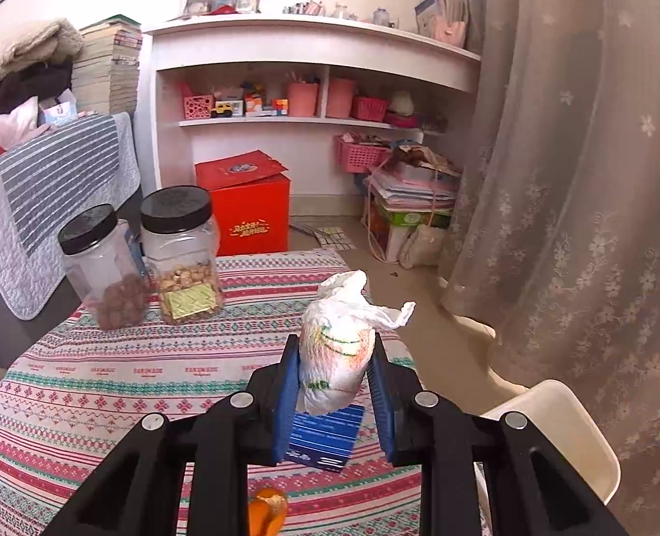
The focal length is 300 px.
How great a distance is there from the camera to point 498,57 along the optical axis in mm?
517

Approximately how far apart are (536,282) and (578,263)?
0.372ft

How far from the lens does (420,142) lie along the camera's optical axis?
1.180m

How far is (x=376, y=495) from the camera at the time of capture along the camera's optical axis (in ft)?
0.717

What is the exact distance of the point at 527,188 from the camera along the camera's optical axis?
55.8 centimetres

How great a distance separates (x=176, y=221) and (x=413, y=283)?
803mm

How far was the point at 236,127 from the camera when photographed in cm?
101.4

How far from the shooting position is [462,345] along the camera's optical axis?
733 millimetres

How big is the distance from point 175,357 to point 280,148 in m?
0.987

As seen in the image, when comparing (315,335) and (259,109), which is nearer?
(315,335)

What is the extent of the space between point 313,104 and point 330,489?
1040 millimetres

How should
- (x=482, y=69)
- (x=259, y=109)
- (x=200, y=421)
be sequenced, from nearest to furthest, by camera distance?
(x=200, y=421) < (x=482, y=69) < (x=259, y=109)

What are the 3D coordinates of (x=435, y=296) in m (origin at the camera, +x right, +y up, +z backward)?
(0.335, -0.089, -0.900)

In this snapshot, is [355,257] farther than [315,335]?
Yes

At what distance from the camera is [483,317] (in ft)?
2.517

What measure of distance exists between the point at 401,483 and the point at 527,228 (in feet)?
2.066

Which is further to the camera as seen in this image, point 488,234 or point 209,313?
point 488,234

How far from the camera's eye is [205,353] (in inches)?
13.33

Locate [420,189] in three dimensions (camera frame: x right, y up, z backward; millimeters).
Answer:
(284, 248, -877)

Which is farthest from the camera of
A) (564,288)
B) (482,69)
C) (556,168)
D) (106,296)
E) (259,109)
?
(259,109)

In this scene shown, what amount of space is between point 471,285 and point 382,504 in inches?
25.56

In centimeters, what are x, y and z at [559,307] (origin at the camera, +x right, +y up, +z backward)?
(45.8, -7.8, -45.9)

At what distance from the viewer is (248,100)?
0.837m
